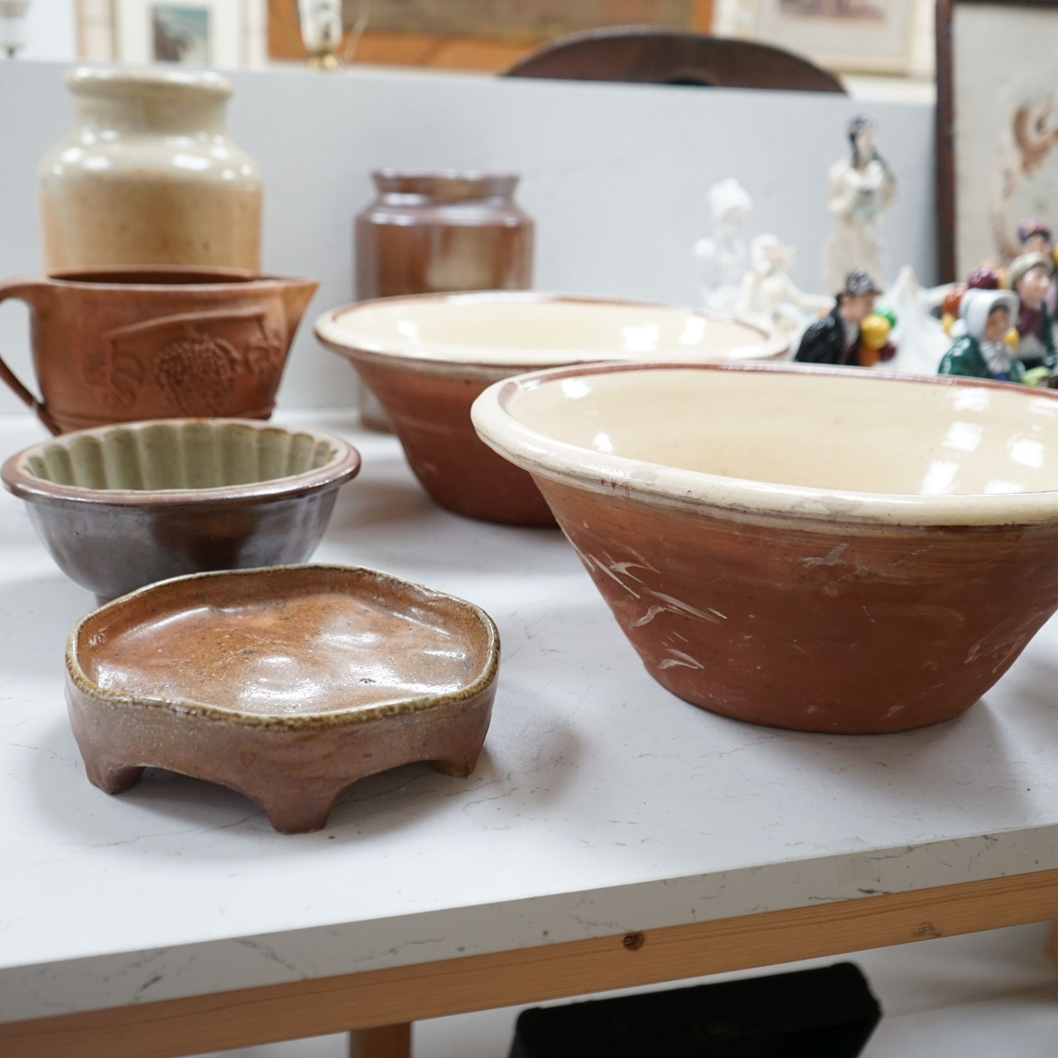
> For my lab report, what is the width of the tall cream stoneware jar at column 148, row 175? Report lengths in m.
around 0.18 metres
> Depth reading at the terracotta jug at column 150, row 341? Report lengths in m.
around 1.20 metres
